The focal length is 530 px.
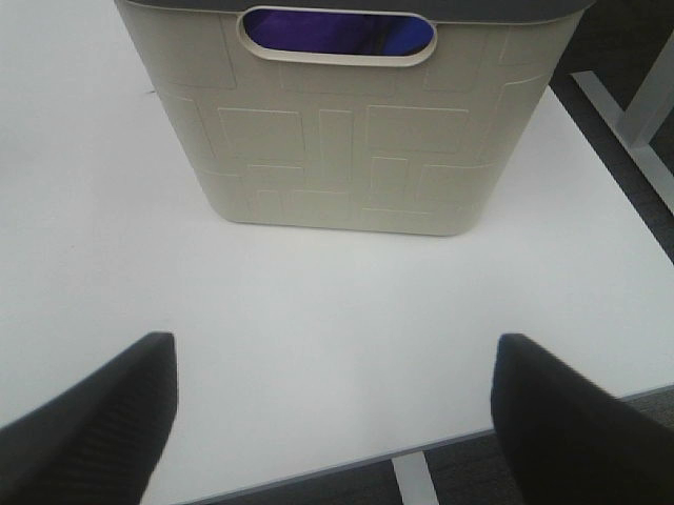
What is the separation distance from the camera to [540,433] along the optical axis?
0.100 m

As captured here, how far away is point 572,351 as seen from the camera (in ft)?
1.002

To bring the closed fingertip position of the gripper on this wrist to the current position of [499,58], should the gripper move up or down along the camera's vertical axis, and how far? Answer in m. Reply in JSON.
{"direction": "up", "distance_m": 0.105}

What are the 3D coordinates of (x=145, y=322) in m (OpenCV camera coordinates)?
(-0.113, 0.052, 0.313)

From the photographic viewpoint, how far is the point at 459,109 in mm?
248

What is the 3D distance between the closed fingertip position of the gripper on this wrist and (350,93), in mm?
157

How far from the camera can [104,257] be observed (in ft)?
1.108

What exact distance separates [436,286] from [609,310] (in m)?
0.103

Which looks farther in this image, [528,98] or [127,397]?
[528,98]

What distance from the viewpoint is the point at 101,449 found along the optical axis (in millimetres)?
82

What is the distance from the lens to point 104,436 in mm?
83

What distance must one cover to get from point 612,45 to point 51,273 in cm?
144.4

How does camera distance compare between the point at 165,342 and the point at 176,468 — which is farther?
the point at 176,468

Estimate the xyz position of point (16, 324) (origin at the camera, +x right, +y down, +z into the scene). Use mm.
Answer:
(-188, 53, 311)

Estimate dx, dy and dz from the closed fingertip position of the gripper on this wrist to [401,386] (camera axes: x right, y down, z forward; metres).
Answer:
(0.036, 0.053, 0.172)

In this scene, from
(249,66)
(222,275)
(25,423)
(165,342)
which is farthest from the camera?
(222,275)

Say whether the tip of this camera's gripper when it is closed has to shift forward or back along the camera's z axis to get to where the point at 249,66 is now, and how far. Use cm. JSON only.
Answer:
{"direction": "forward", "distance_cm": 11.5}

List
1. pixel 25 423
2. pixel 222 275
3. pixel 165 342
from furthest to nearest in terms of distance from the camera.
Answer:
1. pixel 222 275
2. pixel 165 342
3. pixel 25 423

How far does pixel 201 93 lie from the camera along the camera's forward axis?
0.822 feet

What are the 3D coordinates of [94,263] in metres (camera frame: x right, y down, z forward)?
(-0.153, 0.018, 0.335)

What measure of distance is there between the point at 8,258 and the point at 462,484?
58.7 centimetres

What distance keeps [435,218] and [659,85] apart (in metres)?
0.804

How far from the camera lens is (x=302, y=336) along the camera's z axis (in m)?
0.309

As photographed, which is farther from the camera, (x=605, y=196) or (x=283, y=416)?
(x=605, y=196)

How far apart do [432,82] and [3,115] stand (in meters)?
0.347

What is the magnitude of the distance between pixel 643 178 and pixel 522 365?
1.040 metres

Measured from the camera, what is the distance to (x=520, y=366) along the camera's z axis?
0.353 feet
